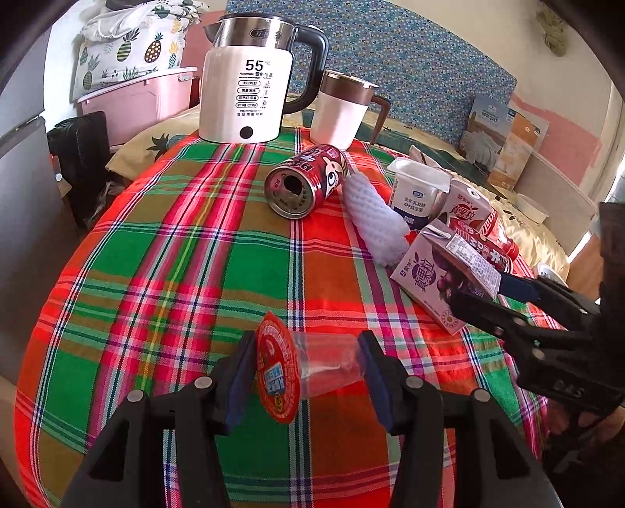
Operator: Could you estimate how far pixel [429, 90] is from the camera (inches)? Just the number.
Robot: 40.8
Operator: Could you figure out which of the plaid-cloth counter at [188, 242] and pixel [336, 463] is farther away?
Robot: plaid-cloth counter at [188, 242]
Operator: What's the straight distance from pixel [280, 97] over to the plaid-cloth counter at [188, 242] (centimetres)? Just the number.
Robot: 29.1
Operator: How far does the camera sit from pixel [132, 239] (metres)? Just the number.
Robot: 0.150
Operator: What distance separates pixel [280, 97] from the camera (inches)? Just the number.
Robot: 11.8
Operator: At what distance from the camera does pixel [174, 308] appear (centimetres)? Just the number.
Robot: 12.6
